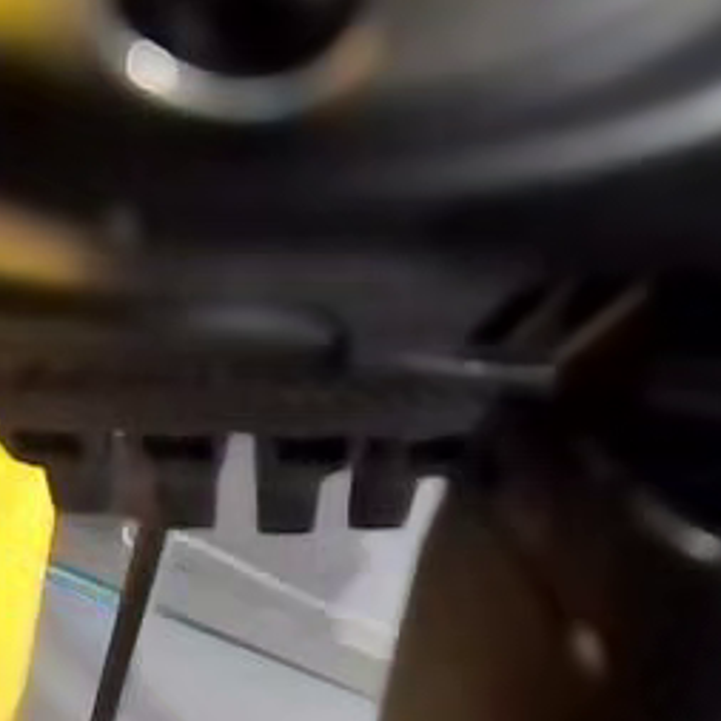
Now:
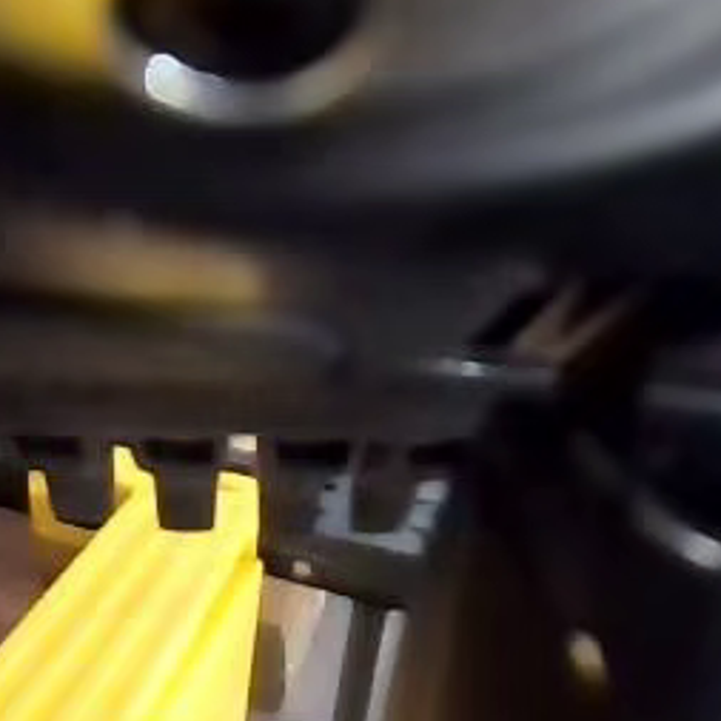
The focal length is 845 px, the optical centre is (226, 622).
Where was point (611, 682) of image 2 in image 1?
on the gripper
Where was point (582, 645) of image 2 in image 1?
on the gripper
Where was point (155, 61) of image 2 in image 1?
moved
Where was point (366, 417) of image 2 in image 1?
on the gripper
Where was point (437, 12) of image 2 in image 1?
on the gripper
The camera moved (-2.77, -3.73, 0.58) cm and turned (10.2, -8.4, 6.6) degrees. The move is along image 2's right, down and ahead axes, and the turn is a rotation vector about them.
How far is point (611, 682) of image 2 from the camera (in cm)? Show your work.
Match in image 1: it moves with the camera, so can't triangulate
Depth ≈ 4.3 cm
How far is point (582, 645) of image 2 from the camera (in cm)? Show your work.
Match in image 1: it moves with the camera, so can't triangulate
Depth ≈ 4.4 cm
